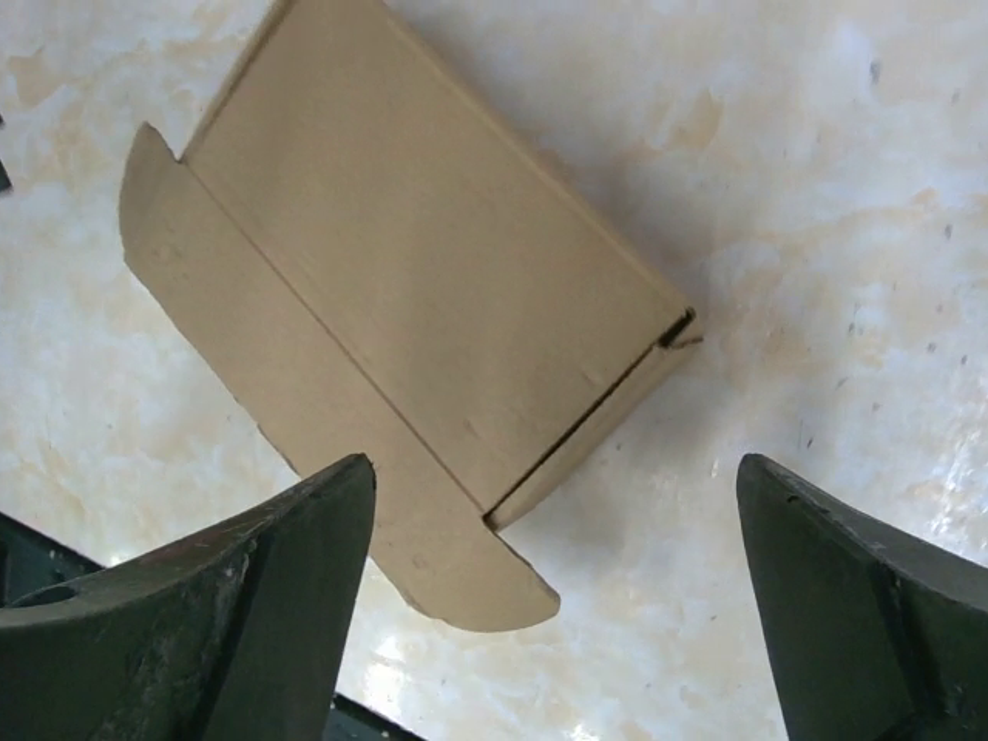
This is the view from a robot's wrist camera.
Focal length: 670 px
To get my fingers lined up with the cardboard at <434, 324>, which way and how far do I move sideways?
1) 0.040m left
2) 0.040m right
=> 1
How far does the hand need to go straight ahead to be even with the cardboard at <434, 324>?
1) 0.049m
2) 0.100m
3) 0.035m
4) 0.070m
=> 4
